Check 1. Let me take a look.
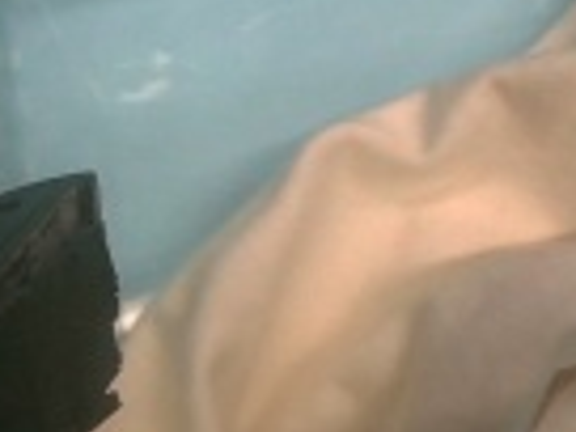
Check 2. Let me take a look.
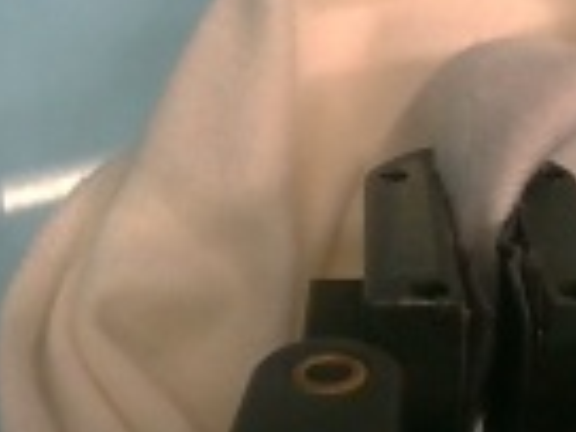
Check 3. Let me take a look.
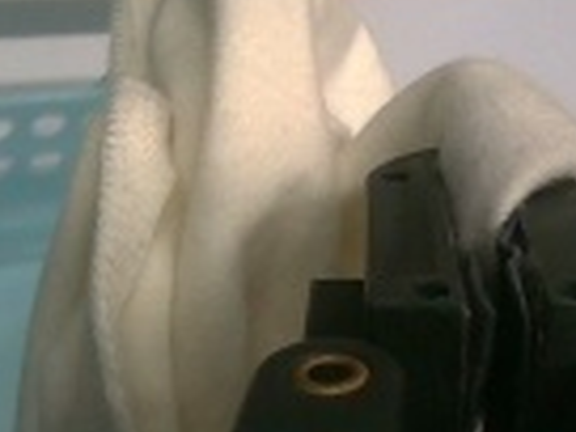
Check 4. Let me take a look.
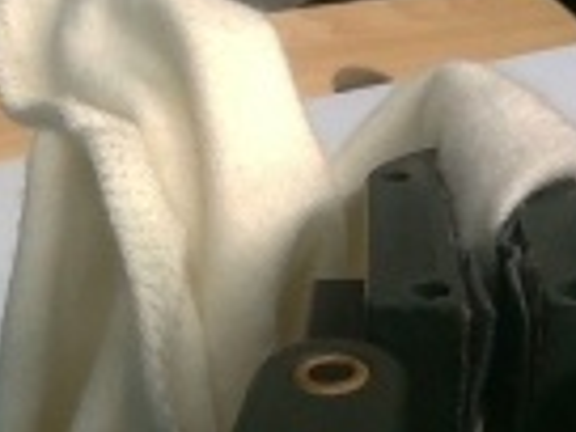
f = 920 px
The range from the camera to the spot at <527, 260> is nine centimetres.
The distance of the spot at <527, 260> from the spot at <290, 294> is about four centimetres.
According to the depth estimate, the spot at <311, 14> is sixty-one centimetres from the camera.
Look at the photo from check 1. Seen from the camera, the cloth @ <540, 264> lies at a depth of thirteen centimetres.
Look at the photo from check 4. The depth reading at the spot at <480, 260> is nine centimetres.
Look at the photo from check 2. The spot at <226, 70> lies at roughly thirteen centimetres from the camera.
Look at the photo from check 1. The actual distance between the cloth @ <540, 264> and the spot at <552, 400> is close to three centimetres.
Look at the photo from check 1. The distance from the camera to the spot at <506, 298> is twelve centimetres.
